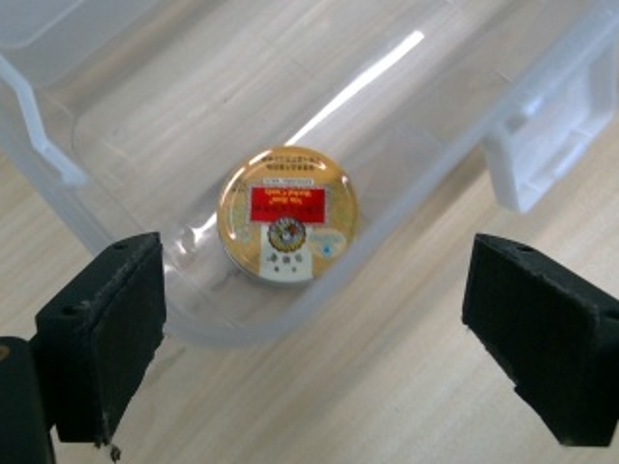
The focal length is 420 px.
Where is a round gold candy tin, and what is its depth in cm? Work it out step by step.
Position in the image: (289, 205)
Edges: (238, 263), (337, 164)
Apparent span = √((337 − 238)² + (263 − 164)²) = 140 px
Real span ≈ 6.9 cm
Distance from the camera = focal length × real span ÷ apparent span = 420 × 6.9 ÷ 140 = 20.7 cm
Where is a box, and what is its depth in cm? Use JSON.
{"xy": [128, 93], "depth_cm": 25.1}
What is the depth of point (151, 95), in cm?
25.1
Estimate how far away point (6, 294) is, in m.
0.223
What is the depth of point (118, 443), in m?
0.205
